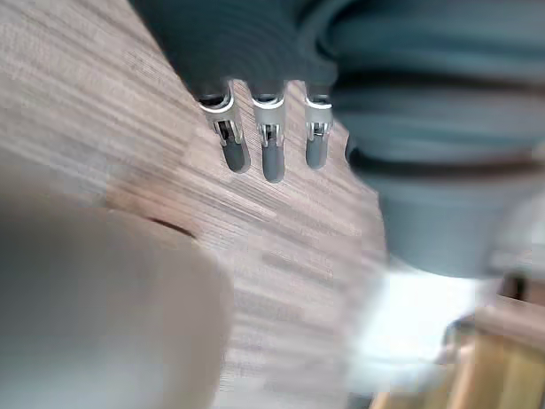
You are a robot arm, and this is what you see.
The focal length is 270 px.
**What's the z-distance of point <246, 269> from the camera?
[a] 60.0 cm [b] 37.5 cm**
[a] 60.0 cm

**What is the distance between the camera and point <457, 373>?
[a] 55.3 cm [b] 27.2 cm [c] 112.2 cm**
[a] 55.3 cm

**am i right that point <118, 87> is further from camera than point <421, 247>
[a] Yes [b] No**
[a] Yes

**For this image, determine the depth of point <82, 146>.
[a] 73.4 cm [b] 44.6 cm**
[b] 44.6 cm

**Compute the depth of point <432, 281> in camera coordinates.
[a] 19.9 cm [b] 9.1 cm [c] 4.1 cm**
[b] 9.1 cm

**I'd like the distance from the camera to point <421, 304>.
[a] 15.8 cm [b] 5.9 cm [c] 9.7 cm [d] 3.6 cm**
[c] 9.7 cm

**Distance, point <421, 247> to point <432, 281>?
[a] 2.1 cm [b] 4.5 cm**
[a] 2.1 cm

